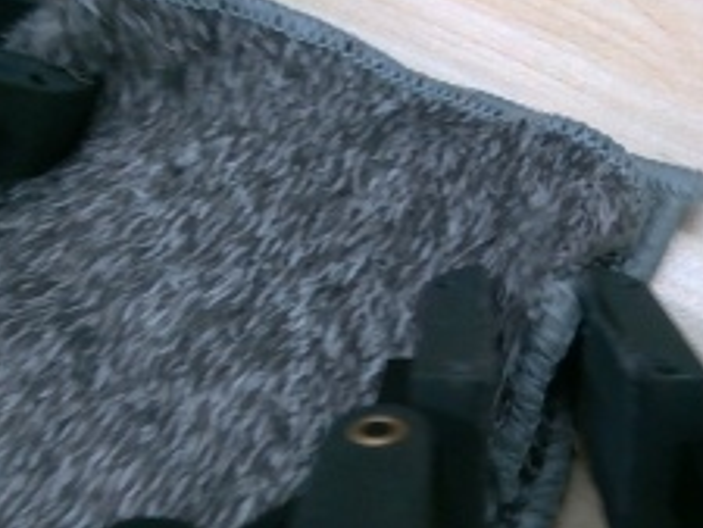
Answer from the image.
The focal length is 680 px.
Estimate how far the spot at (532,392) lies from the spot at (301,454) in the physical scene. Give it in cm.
3.3

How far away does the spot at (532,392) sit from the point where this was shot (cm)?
8.4

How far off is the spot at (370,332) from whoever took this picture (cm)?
9.8

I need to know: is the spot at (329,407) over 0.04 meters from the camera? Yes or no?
yes

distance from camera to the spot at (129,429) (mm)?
102

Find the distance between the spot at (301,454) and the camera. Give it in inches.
3.7

